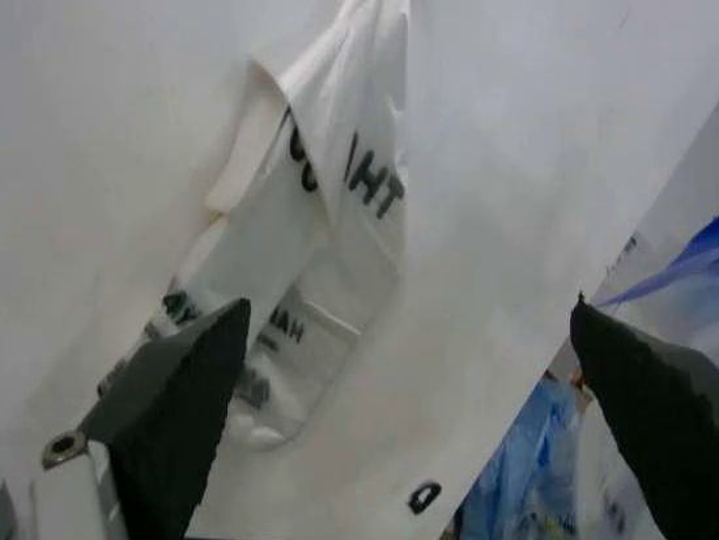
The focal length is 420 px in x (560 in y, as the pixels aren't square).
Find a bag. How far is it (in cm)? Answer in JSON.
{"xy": [302, 241], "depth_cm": 37.1}
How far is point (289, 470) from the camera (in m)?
0.531
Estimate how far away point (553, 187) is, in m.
0.532
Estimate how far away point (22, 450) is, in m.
0.374
